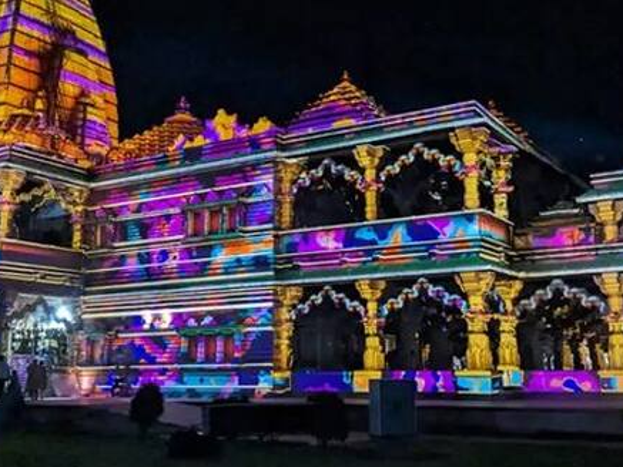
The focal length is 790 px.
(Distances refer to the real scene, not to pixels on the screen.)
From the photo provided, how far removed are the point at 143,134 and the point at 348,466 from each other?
955 inches

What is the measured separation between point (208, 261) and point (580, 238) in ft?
41.4

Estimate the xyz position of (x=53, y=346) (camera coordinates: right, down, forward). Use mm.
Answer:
(-10330, 4534, 31885)

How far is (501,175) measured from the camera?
26.0 metres

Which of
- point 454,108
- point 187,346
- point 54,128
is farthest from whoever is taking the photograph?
point 54,128

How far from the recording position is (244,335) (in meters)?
27.0

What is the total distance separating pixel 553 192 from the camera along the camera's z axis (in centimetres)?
3232

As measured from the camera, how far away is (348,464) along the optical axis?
40.7 feet

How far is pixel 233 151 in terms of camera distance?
28089 mm

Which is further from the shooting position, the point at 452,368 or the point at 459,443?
the point at 452,368

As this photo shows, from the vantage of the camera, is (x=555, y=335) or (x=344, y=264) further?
(x=555, y=335)

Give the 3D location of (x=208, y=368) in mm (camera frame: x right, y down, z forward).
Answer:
(-3540, 4647, 27397)

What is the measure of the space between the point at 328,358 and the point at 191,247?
257 inches

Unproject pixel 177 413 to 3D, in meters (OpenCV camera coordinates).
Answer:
(-3.21, 4.32, 19.08)

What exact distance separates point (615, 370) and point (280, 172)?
12554 mm

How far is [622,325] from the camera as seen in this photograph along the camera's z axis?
2348 cm

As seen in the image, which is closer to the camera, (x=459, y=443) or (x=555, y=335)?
(x=459, y=443)

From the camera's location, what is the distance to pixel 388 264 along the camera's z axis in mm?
24755

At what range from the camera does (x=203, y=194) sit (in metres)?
28.9

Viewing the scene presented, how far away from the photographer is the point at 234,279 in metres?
27.3

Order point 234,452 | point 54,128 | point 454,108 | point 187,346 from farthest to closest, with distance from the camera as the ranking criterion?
point 54,128 → point 187,346 → point 454,108 → point 234,452

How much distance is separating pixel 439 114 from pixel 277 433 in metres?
12.2

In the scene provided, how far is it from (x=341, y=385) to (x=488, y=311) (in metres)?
5.24
